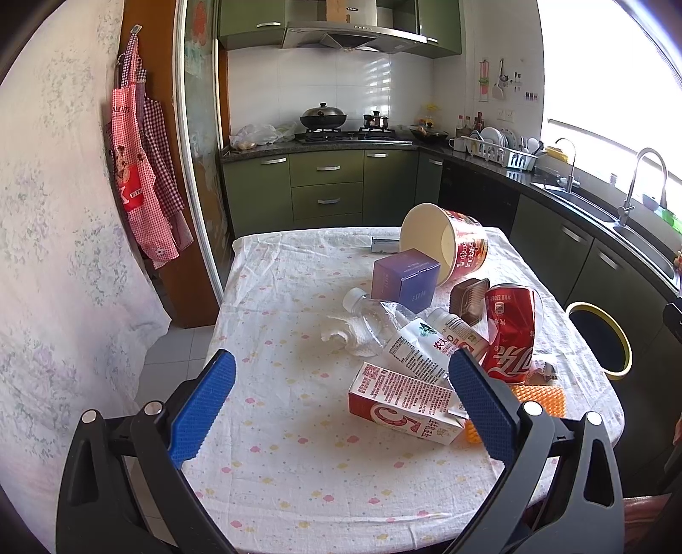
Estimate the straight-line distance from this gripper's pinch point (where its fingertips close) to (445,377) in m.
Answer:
0.15

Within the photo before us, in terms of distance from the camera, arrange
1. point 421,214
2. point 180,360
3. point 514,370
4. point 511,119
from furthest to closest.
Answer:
point 511,119 → point 180,360 → point 421,214 → point 514,370

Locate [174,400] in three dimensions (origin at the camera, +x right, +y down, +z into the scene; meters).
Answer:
(-0.056, 0.041, 0.070)

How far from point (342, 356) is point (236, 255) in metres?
0.30

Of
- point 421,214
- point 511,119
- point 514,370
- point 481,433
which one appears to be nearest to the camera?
point 481,433

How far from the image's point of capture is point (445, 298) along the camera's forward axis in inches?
15.57

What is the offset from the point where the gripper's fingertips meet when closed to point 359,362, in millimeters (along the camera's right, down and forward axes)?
(26, 63, 175)

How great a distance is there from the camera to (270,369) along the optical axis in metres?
0.29

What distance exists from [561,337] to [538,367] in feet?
0.44

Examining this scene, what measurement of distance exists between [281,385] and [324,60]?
2.13m

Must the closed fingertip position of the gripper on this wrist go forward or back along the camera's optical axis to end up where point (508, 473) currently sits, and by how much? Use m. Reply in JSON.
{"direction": "back", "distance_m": 0.090}

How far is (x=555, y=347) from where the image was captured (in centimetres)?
29.2

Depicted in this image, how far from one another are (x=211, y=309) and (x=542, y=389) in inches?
51.60

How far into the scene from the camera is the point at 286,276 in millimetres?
447

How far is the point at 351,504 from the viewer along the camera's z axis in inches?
6.67

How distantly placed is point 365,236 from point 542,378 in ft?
1.34

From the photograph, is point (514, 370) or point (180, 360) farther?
point (180, 360)

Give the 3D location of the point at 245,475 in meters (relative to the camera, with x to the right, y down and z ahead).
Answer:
(-0.088, 0.185, 0.188)

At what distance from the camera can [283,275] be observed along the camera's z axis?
449 mm

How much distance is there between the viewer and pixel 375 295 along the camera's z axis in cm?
35.9

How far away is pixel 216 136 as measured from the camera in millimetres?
1283

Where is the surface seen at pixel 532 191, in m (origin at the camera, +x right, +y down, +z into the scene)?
(0.782, -0.363, 0.797)

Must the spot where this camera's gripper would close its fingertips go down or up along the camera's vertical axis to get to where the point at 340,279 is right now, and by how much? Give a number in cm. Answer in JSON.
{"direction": "up", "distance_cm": 3.7}

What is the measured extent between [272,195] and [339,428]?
4.853ft

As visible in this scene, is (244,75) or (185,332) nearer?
(185,332)

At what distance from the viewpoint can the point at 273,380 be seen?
28.2cm

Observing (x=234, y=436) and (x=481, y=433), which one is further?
(x=234, y=436)
